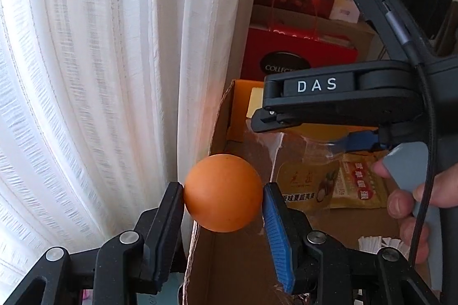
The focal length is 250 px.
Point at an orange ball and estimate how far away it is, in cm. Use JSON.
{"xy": [223, 194], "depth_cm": 10.7}
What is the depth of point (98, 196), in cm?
29.6
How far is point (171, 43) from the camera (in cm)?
20.4
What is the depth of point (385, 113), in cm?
10.4
